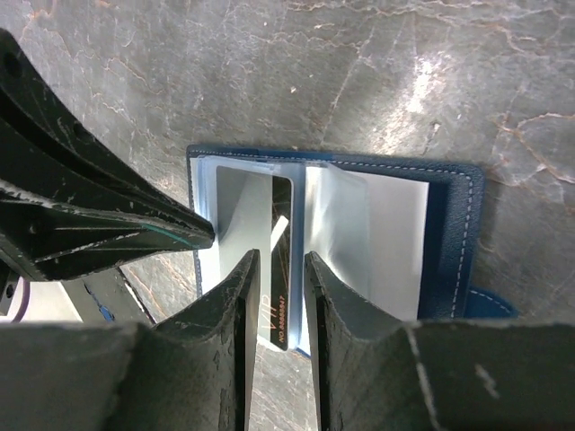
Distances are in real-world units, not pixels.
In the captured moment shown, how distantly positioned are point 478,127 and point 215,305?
10.1 cm

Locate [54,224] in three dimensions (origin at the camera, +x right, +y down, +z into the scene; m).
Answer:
(-0.101, 0.003, 0.153)

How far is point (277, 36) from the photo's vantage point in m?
0.159

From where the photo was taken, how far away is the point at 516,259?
4.63 inches

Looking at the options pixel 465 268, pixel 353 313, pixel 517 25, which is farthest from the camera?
pixel 465 268

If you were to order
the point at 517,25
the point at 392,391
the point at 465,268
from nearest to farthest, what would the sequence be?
the point at 392,391 → the point at 517,25 → the point at 465,268

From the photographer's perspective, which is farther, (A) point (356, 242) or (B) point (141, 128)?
(B) point (141, 128)

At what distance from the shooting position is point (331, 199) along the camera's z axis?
150 millimetres

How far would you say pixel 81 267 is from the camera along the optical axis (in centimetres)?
17.2

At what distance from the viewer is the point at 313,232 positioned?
0.522 feet

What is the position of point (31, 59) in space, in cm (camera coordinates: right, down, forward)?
(-24.5, -15.1, 33.5)

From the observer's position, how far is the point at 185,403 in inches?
1.98

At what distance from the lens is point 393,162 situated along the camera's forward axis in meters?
0.135

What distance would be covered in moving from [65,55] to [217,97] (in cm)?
19.3

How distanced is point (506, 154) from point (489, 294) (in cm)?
4.9

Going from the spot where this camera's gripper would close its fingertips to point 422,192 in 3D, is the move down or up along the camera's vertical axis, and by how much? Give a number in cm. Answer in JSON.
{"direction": "up", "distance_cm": 2.6}

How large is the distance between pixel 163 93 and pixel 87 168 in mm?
97

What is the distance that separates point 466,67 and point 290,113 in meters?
0.074

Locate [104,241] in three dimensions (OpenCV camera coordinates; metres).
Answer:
(-0.084, 0.011, 0.161)

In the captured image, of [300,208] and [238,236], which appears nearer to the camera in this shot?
[300,208]

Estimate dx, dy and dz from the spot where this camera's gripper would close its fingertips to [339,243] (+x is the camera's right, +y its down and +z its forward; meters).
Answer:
(0.025, -0.006, 0.002)

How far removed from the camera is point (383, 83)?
0.439 ft

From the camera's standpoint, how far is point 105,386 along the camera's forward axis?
3.1 centimetres

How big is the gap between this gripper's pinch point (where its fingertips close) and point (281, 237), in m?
0.015

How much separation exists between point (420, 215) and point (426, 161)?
0.020 meters

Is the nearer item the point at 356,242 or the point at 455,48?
the point at 455,48

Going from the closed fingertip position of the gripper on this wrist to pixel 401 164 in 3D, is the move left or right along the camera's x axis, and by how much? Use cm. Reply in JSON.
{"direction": "right", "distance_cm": 4.6}
